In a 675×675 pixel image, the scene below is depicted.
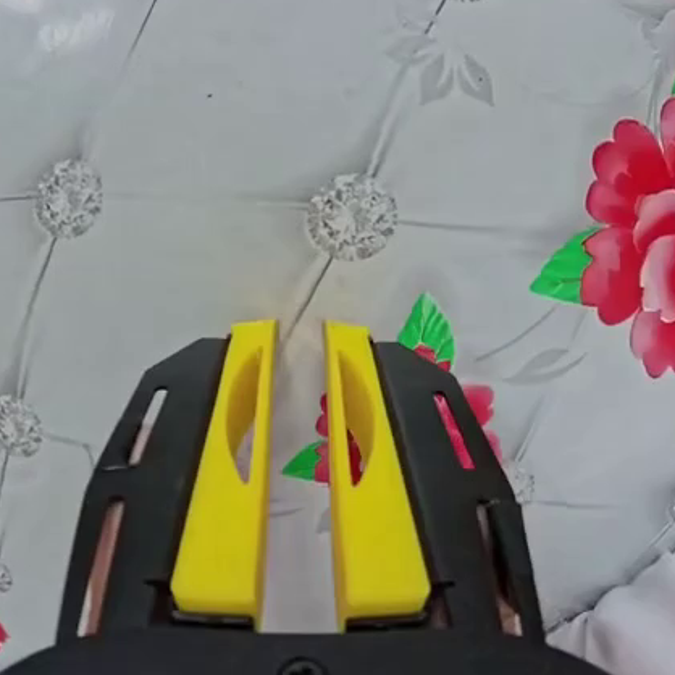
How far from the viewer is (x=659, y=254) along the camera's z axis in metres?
0.134

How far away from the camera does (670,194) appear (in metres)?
0.130

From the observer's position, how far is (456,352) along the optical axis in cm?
14.3

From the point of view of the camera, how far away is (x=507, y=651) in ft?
0.165

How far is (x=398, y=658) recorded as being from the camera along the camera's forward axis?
0.050m

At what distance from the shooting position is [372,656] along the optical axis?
5.0 cm

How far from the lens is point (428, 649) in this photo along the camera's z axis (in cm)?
5.1

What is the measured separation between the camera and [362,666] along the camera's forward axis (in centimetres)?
4.9
